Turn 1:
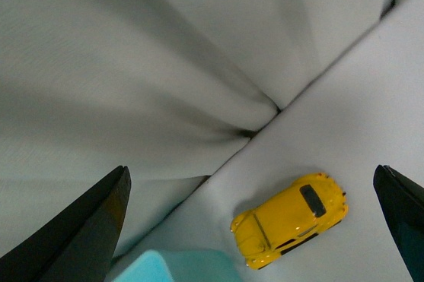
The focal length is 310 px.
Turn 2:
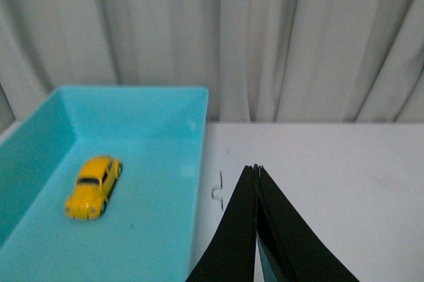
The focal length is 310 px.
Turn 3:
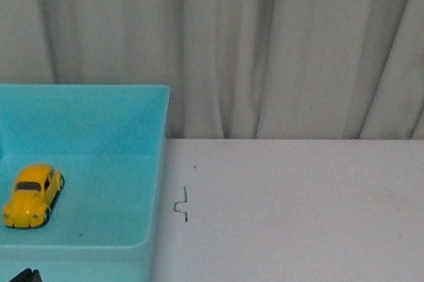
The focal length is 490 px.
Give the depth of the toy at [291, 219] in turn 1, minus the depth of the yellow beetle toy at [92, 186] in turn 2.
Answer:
-15.5 cm
